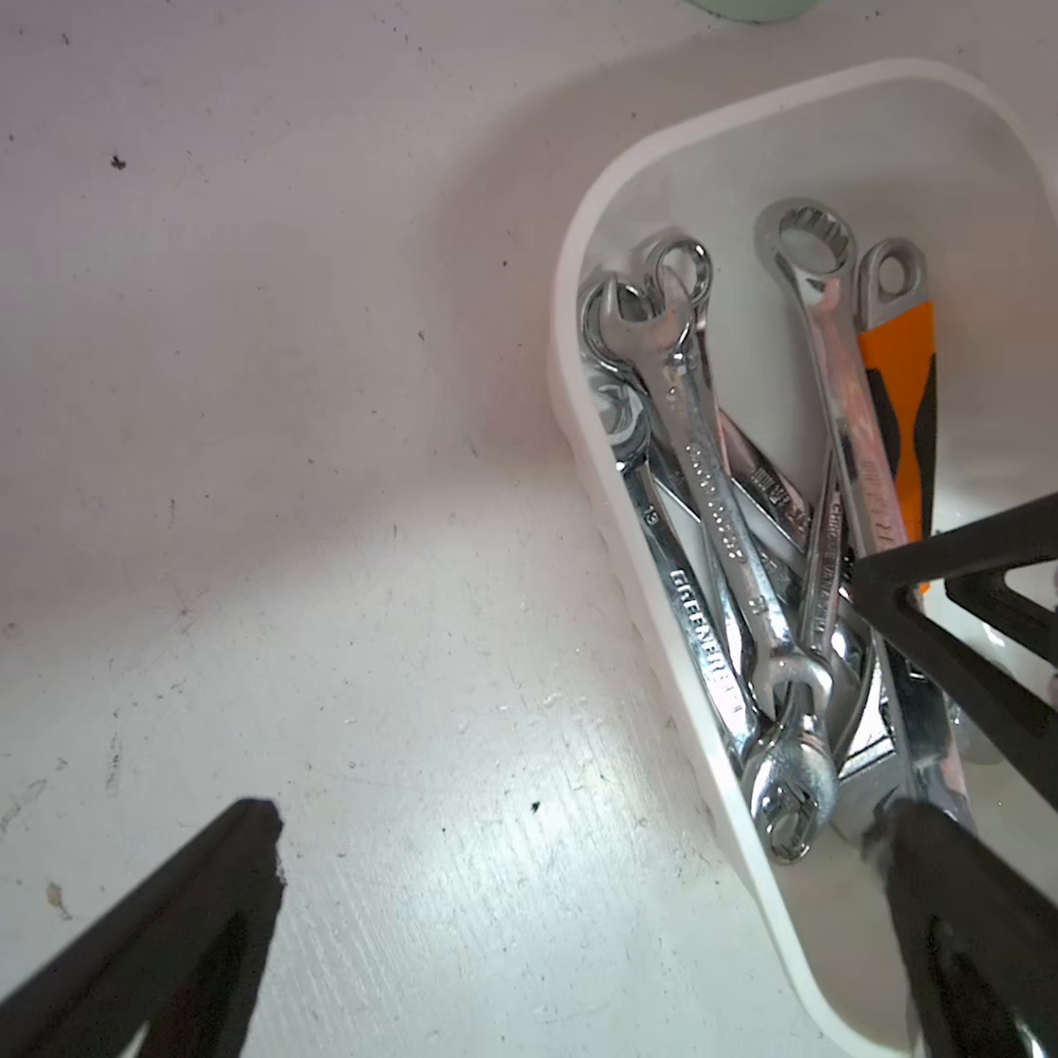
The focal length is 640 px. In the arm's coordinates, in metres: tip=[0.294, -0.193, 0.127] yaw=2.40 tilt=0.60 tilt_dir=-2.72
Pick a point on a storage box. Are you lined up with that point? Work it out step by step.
Storage box: at (950, 175)
Going straight down, the gripper lands at: (485, 675)
Offset right in the picture ≈ 0.148 m
Offset up in the picture ≈ 0.154 m
Picture right, in the arm's axes = (cos(yaw), sin(yaw)) = (cos(2.40), sin(2.40)) = (-0.737, 0.675)
Picture up, in the arm's axes = (-sin(yaw), cos(yaw)) = (-0.675, -0.737)
Move = offset right × picture right + offset up × picture up = 0.148 × (-0.737, 0.675) + 0.154 × (-0.675, -0.737) = (-0.213, -0.014) m
Goal = tip + move = (0.294, -0.193) + (-0.213, -0.014) = (0.081, -0.207) m
Length of the move = √((-0.213)² + (-0.014)²) = 0.213 m
Lined up (within 0.02 m)? 0.213 ≥ 0.02, so no
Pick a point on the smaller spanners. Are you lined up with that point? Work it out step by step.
Smaller spanners: at (693, 471)
Going straight down, the gripper lands at: (485, 675)
Offset right in the picture ≈ 0.069 m
Offset up in the picture ≈ 0.061 m
Picture right, in the arm's axes = (cos(yaw), sin(yaw)) = (cos(2.40), sin(2.40)) = (-0.737, 0.675)
Picture up, in the arm's axes = (-sin(yaw), cos(yaw)) = (-0.675, -0.737)
Move = offset right × picture right + offset up × picture up = 0.069 × (-0.737, 0.675) + 0.061 × (-0.675, -0.737) = (-0.092, 0.002) m
Goal = tip + move = (0.294, -0.193) + (-0.092, 0.002) = (0.202, -0.191) m
Length of the move = √((-0.092)² + 0.002²) = 0.092 m
Lined up (within 0.02 m)? 0.092 ≥ 0.02, so no
